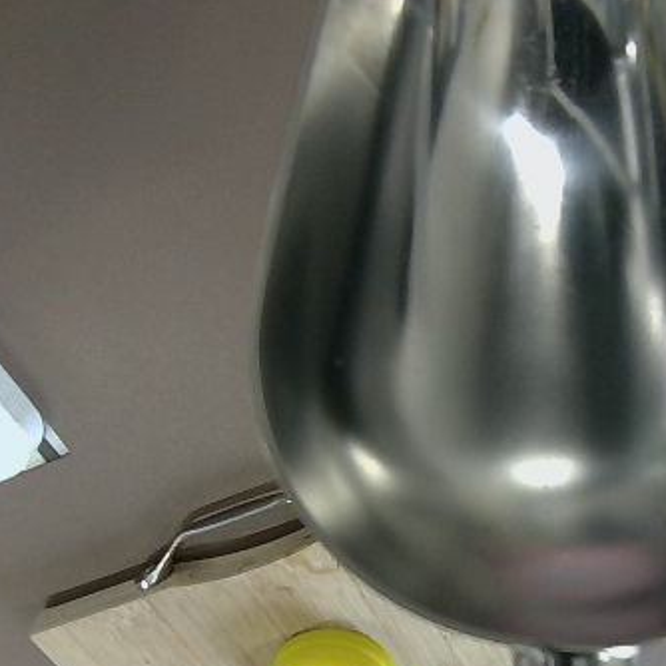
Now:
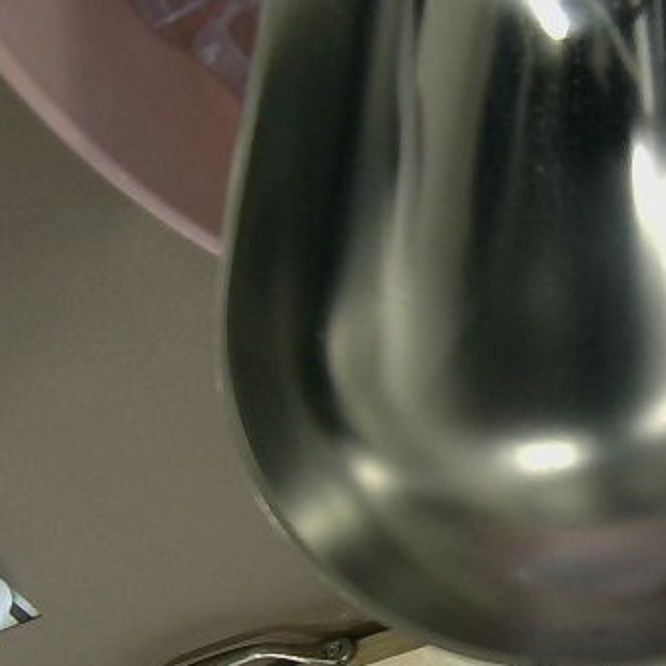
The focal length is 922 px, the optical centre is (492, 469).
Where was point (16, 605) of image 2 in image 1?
[46, 440]
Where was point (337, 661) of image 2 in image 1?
hidden
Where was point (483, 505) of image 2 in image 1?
moved
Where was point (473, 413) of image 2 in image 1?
moved
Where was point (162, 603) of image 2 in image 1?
[190, 443]
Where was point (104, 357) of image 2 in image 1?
[166, 158]
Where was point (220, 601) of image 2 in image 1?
[248, 443]
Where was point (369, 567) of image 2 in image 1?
on the gripper
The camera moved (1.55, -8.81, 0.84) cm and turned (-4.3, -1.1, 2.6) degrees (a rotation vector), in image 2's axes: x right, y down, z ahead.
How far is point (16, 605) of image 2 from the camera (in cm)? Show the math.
In image 1: (46, 440)
Lens distortion: small
With the camera's turn undone = (46, 440) rotated by (4.3, 1.1, -2.6) degrees = (63, 391)
Shift in y = 391 − 605 = -214 px
Pixels from centre = 391 − 469 = -78 px
Depth = (focal length × move down − pixels from centre × move ahead) ÷ shift = (922 × (-8.81) − (-78) × 0.84) ÷ (-214) = (-8122.82 − (-65.52)) ÷ (-214) = -8057.3 ÷ (-214) = 37.7 cm
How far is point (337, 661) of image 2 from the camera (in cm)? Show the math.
In image 1: hidden, so can't triangulate
Depth ≈ 37.4 cm
